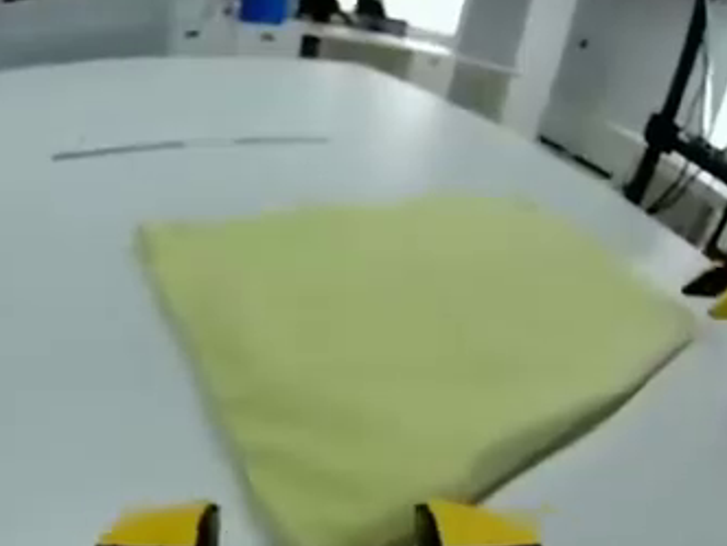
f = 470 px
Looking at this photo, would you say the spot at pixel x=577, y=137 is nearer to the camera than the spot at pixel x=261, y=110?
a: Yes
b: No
b: No
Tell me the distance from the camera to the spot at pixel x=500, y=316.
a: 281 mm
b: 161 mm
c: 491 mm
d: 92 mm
a: 281 mm
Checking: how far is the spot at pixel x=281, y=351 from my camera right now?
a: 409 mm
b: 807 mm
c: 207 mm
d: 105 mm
c: 207 mm
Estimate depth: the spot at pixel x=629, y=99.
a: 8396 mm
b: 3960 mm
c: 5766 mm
b: 3960 mm
